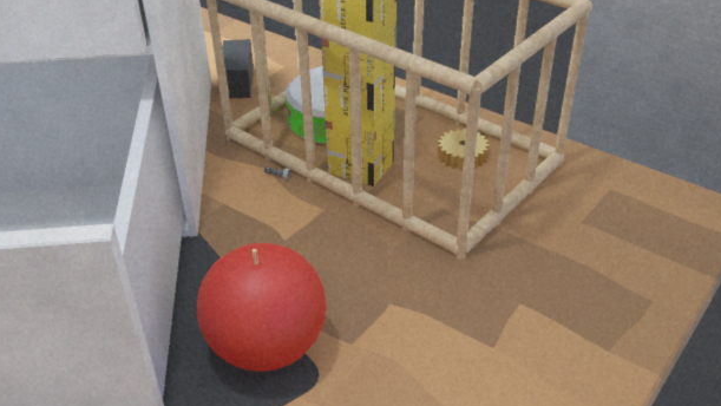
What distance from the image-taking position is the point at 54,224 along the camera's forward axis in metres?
0.591

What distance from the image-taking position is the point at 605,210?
2.002ft

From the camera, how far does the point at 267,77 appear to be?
2.278 feet

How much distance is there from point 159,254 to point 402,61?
0.196 meters

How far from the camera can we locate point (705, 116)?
5.814 ft

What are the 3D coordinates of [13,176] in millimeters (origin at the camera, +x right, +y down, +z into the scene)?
(-271, -21, 614)

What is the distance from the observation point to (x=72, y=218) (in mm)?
596

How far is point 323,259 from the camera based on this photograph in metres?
0.572

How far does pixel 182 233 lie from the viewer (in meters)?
0.590

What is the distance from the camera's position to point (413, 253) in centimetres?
57.6

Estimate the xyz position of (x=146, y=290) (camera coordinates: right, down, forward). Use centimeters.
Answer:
(-12.2, 5.0, 44.8)

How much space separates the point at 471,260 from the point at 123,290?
10.58 inches

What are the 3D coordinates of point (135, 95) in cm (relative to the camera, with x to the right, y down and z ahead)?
(-16.6, -8.0, 57.9)

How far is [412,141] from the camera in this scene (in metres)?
0.543

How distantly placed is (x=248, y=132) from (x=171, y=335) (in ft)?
0.779
